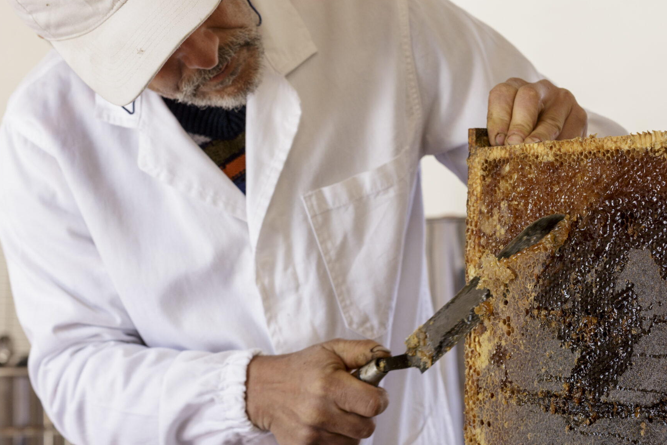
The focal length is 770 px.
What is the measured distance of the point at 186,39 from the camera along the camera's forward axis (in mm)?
1095

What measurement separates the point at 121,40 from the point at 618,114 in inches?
82.4

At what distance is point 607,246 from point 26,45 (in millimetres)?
3970

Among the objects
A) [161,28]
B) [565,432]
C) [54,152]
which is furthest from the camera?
[54,152]

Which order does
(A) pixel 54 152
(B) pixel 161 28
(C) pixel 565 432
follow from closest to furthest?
(C) pixel 565 432, (B) pixel 161 28, (A) pixel 54 152

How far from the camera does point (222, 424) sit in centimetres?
104

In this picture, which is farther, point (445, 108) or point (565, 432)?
point (445, 108)

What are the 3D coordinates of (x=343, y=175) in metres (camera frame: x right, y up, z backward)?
(0.02, 0.08, -1.27)

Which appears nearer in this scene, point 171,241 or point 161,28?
point 161,28

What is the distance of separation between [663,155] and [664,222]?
0.07 meters

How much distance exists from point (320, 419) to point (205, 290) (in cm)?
37

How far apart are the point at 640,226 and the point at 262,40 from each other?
670 mm

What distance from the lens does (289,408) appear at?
0.96 metres

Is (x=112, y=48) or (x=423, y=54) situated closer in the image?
(x=112, y=48)

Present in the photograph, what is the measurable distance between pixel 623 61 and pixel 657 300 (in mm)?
2108

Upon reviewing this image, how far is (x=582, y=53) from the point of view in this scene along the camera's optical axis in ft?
9.11

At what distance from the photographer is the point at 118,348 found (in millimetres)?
1174

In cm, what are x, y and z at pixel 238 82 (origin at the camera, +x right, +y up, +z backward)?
(-15, 21, -119)

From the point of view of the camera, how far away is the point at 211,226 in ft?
3.99

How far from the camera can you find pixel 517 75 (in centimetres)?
133

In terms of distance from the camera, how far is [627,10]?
2.66 metres

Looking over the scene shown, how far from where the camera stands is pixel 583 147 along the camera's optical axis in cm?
82

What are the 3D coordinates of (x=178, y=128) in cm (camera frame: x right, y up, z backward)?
(-24, 15, -122)
